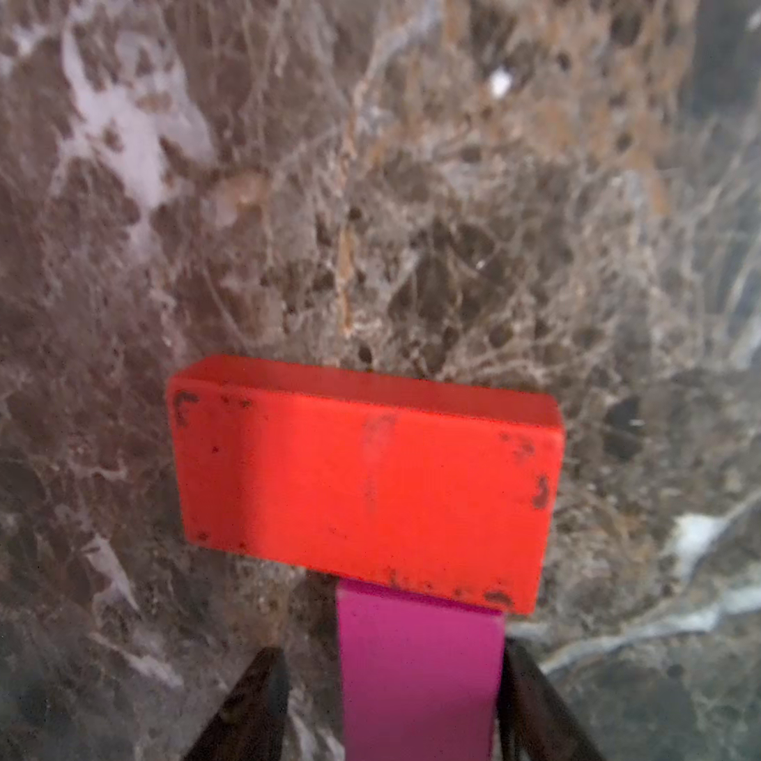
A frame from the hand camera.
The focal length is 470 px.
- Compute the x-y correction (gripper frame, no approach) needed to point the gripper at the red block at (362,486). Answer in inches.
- left 0.2 inches, then up 1.7 inches
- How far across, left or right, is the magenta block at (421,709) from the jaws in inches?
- right 0.2 inches
